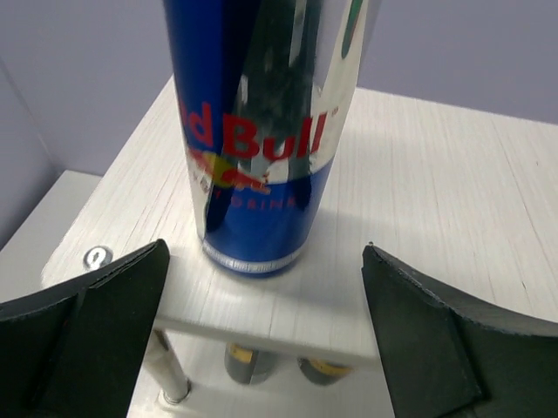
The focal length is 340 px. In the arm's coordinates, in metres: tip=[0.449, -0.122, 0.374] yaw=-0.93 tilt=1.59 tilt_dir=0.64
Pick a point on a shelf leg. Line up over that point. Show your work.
Shelf leg: at (161, 363)
Where the gripper would land: (236, 400)
Offset right in the image ≈ -0.062 m
Offset up in the image ≈ -0.006 m (measured parallel to the ground, though from here the point appears above the landing spot)
Image right, in the arm's axes = (cos(yaw), sin(yaw)) = (cos(-0.93), sin(-0.93)) = (0.598, -0.802)
Image up, in the arm's axes = (-sin(yaw), cos(yaw)) = (0.802, 0.598)
Move = offset right · image right + offset up · image up = -0.062 · (0.598, -0.802) + (-0.006) · (0.802, 0.598) = (-0.042, 0.046) m
New position = tip + move = (0.449, -0.122) + (-0.042, 0.046) = (0.407, -0.076) m
Length of the move = √((-0.042)² + 0.046²) = 0.062 m
Already lined up (within 0.02 m)? 0.062 ≥ 0.02, so no
